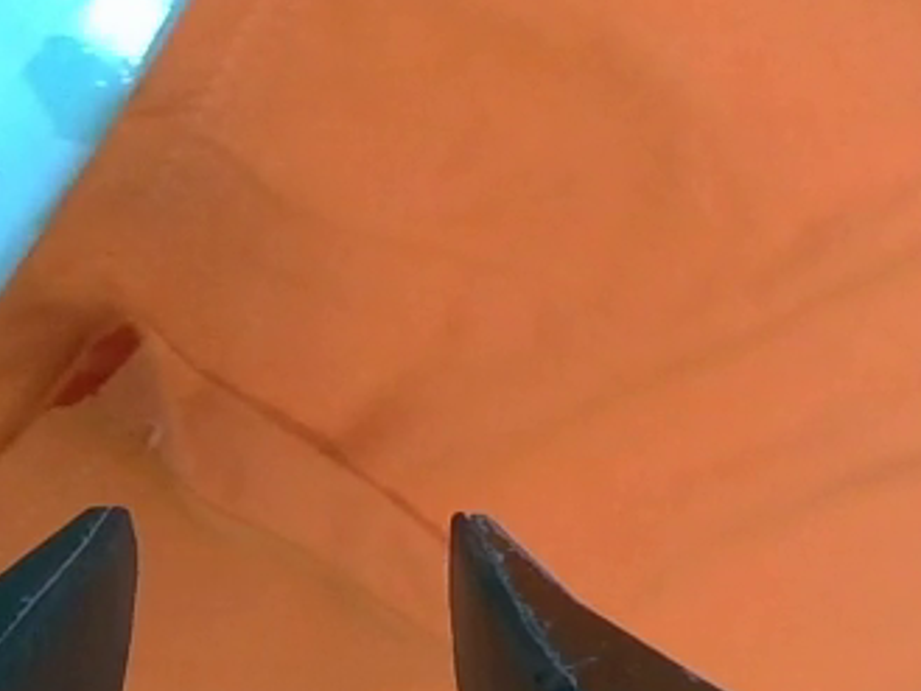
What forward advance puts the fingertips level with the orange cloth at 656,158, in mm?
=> 105mm more.
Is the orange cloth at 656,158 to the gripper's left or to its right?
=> The answer is right.
